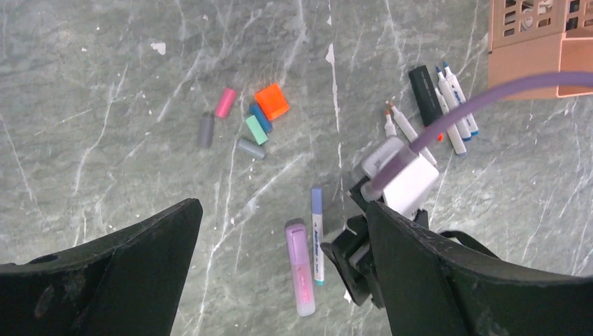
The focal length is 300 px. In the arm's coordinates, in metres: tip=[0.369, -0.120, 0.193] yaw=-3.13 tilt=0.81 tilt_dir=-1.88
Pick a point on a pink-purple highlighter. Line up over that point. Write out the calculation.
Pink-purple highlighter: at (295, 230)
Spot straight below the gripper: (236, 163)
Error right in the picture ~ 0.064 m
Error up in the picture ~ -0.077 m
Picture right, in the arm's axes = (cos(yaw), sin(yaw)) = (cos(-3.13), sin(-3.13)) = (-1.000, -0.012)
Picture up, in the arm's axes = (-sin(yaw), cos(yaw)) = (0.012, -1.000)
Move = error right * picture right + error up * picture up = 0.064 * (-1.000, -0.012) + (-0.077) * (0.012, -1.000) = (-0.065, 0.076) m
Target = tip + move = (0.369, -0.120) + (-0.065, 0.076) = (0.304, -0.044) m
Distance to move = sqrt((-0.065)**2 + 0.076**2) = 0.100 m
Lined up before the move (within 0.02 m)? 0.100 >= 0.02, so no
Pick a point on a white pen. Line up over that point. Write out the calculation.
White pen: at (400, 118)
Spot straight below the gripper: (236, 163)
Error right in the picture ~ 0.203 m
Error up in the picture ~ 0.053 m
Picture right, in the arm's axes = (cos(yaw), sin(yaw)) = (cos(-3.13), sin(-3.13)) = (-1.000, -0.012)
Picture up, in the arm's axes = (-sin(yaw), cos(yaw)) = (0.012, -1.000)
Move = error right * picture right + error up * picture up = 0.203 * (-1.000, -0.012) + 0.053 * (0.012, -1.000) = (-0.202, -0.055) m
Target = tip + move = (0.369, -0.120) + (-0.202, -0.055) = (0.167, -0.175) m
Distance to move = sqrt((-0.202)**2 + (-0.055)**2) = 0.209 m
Lined up before the move (within 0.02 m)? 0.209 >= 0.02, so no
